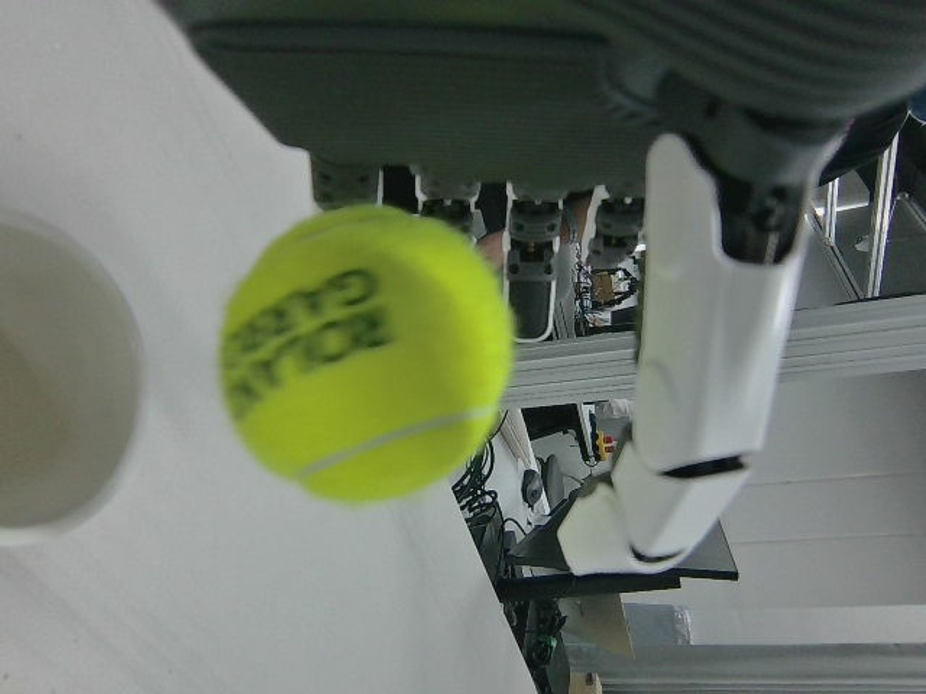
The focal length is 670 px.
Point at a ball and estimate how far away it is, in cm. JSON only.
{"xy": [368, 336], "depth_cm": 9.6}
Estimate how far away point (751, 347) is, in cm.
8.3
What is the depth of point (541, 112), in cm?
8.5
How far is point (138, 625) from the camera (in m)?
0.330
